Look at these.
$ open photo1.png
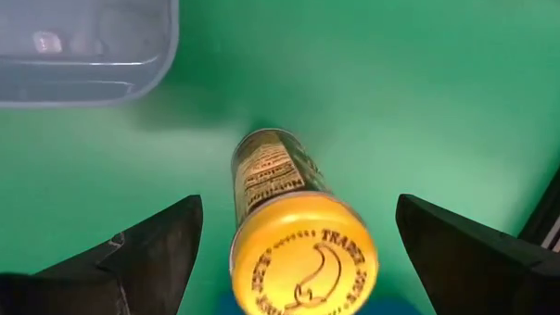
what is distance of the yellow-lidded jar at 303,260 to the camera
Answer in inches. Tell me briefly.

About 3.6 inches from the camera.

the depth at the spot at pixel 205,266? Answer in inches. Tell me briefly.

Around 8.5 inches.

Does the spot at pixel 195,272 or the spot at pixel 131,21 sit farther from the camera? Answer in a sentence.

My answer is the spot at pixel 195,272.

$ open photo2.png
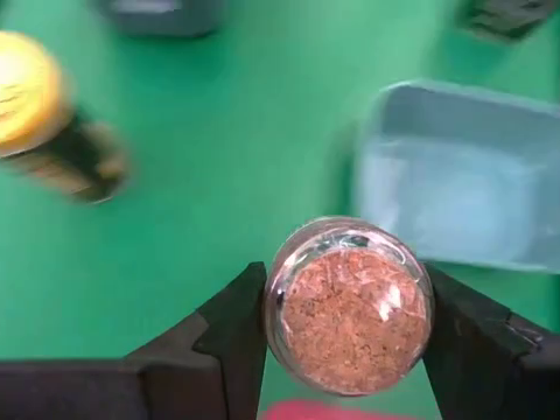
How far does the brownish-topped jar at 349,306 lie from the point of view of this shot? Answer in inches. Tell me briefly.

Estimated at 3.0 inches.

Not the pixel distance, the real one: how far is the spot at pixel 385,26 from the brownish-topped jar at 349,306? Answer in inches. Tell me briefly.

About 11.5 inches.

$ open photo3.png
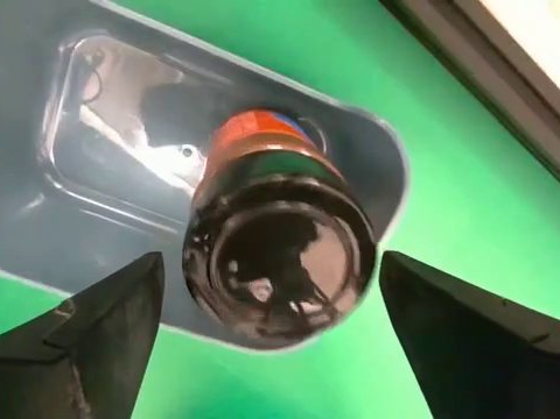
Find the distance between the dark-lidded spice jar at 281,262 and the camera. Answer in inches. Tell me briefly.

3.2 inches from the camera.

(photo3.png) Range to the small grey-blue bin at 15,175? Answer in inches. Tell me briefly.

5.9 inches from the camera.

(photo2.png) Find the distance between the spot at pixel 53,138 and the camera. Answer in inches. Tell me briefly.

Depth: 7.2 inches.

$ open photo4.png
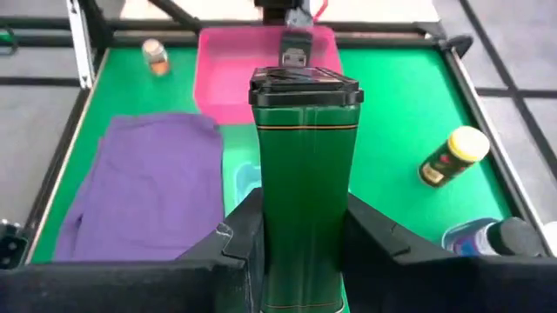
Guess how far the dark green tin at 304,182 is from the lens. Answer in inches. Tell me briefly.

3.2 inches.

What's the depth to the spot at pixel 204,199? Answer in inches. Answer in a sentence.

It's 17.1 inches away.

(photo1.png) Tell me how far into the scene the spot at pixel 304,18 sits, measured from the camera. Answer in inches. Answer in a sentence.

The spot at pixel 304,18 sits about 6.8 inches away.

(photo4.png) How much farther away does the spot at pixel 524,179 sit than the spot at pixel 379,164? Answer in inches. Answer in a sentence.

My estimate is 37.5 inches.

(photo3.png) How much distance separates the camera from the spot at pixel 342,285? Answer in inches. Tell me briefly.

Roughly 3.4 inches.

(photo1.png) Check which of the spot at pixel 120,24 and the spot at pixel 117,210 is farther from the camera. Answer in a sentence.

The farther one is the spot at pixel 117,210.

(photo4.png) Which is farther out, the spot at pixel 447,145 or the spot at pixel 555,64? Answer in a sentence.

My answer is the spot at pixel 555,64.

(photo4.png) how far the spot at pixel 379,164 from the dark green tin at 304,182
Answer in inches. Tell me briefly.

Roughly 17.2 inches in a straight line.

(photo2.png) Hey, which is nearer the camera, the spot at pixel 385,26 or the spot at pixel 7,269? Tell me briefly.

Closer: the spot at pixel 7,269

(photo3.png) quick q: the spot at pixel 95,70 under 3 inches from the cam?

Nope.

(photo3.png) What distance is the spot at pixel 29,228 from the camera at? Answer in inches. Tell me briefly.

Depth: 5.9 inches.

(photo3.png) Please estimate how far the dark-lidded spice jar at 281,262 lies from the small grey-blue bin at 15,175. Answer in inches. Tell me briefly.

approx 5.3 inches

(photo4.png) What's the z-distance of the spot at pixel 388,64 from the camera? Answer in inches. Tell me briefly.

About 23.8 inches.

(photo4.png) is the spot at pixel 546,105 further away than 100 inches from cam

Nope.

